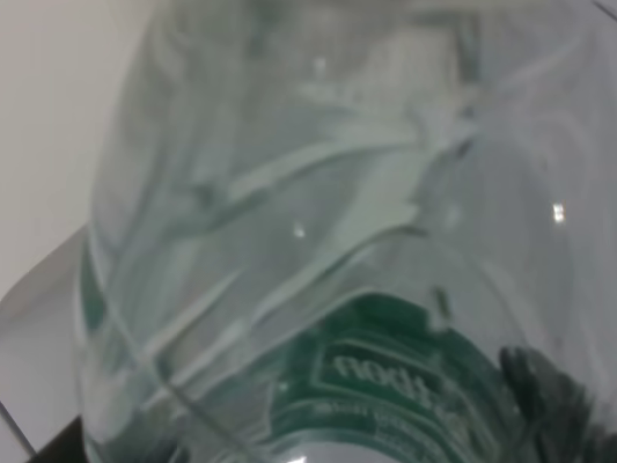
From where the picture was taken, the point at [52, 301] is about 14 inches away.
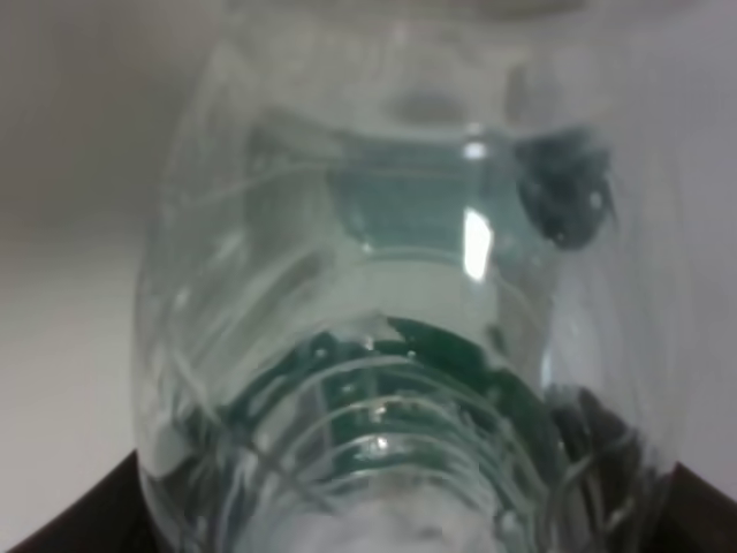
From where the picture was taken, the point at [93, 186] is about 9 inches away.
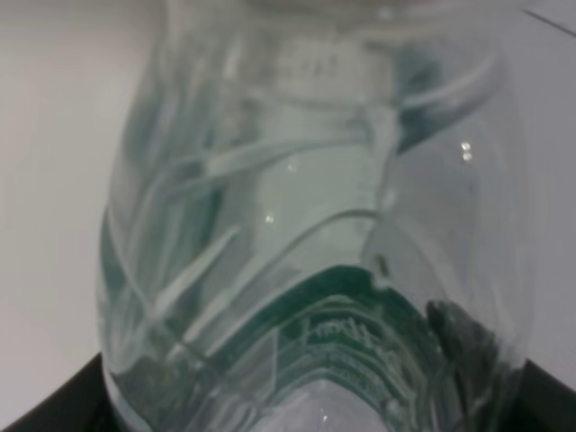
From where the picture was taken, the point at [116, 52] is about 9 inches away.
